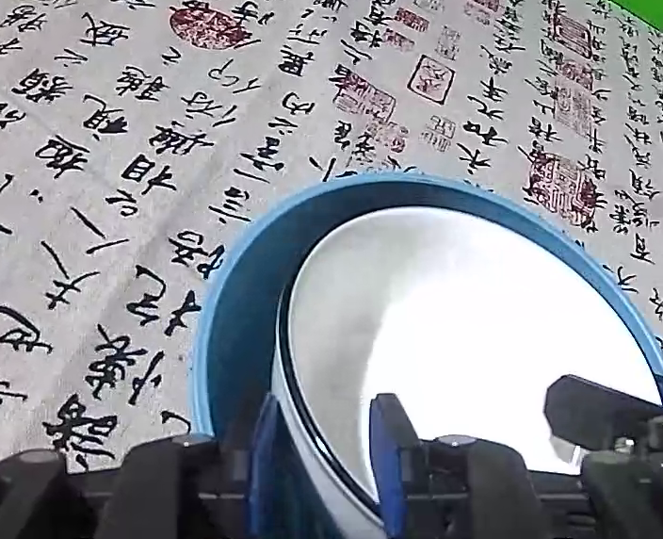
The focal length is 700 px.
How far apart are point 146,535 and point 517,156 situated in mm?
344

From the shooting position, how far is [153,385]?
0.23 metres

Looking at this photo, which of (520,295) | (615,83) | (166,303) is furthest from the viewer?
(615,83)

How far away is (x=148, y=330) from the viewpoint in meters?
0.24

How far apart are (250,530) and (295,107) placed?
0.27 m

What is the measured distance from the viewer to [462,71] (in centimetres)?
42.2

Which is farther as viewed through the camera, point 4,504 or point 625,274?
point 625,274

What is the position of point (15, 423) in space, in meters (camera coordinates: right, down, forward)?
(-0.100, 0.050, 0.205)

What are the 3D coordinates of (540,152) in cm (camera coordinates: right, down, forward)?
(12.2, -6.8, 39.4)

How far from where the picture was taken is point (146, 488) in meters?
0.09

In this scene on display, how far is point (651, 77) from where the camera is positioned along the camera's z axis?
20.91 inches

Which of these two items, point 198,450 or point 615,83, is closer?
point 198,450

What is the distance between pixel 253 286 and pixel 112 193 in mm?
119

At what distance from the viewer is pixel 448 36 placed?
1.456 ft

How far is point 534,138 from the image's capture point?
1.319ft

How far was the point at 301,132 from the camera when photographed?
0.34m

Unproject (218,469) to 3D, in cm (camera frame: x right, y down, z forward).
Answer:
(-1.8, 3.2, 10.8)

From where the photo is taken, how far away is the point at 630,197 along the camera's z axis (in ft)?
1.32

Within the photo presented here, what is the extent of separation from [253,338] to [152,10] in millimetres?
246

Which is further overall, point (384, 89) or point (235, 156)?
point (384, 89)

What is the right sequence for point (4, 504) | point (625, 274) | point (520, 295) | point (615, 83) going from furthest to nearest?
point (615, 83)
point (625, 274)
point (520, 295)
point (4, 504)

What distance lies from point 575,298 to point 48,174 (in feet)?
0.67

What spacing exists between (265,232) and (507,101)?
283 mm
